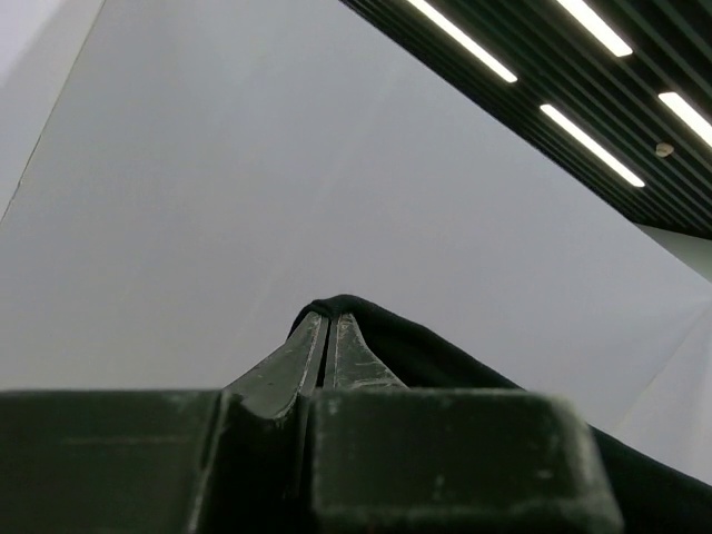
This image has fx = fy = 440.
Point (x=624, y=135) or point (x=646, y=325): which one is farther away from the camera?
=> point (x=624, y=135)
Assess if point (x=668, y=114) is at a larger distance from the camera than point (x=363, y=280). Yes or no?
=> yes
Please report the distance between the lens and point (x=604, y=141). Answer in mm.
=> 3274 millimetres
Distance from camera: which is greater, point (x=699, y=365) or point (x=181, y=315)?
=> point (x=699, y=365)
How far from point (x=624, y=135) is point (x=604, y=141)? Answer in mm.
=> 215 millimetres
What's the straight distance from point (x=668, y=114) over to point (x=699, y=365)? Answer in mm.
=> 2404 millimetres
